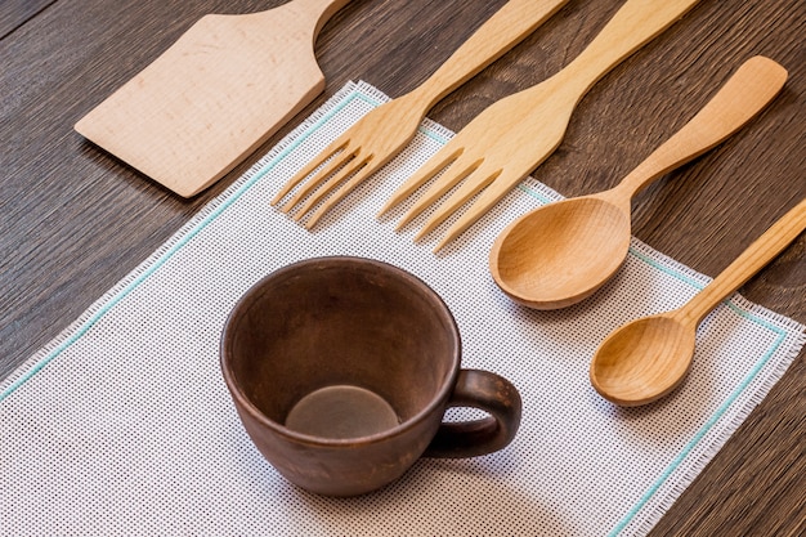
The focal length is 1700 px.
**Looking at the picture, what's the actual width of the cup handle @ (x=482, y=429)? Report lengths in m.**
0.029

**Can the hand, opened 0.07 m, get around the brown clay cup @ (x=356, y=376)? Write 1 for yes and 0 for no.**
0

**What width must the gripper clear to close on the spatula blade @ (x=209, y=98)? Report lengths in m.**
0.064

